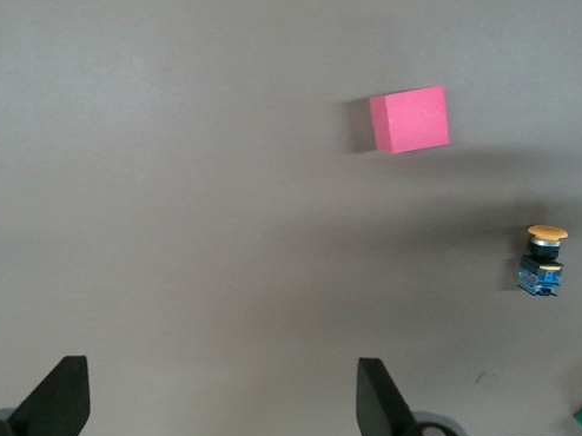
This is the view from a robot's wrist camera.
Operator: Estimate the distance between the camera and the button. [cm] Round it.
Robot: 52
Operator: What is the longest dimension of the button? [cm] Round it.
Robot: 8
